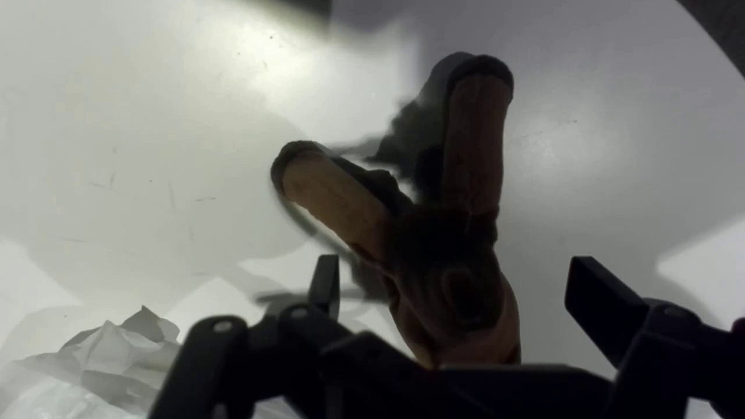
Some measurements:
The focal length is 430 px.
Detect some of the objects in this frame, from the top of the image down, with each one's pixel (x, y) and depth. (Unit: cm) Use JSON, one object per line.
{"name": "brown plush toy", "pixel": [451, 301], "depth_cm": 17.0}
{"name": "crumpled white plastic bag", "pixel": [110, 370], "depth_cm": 22.4}

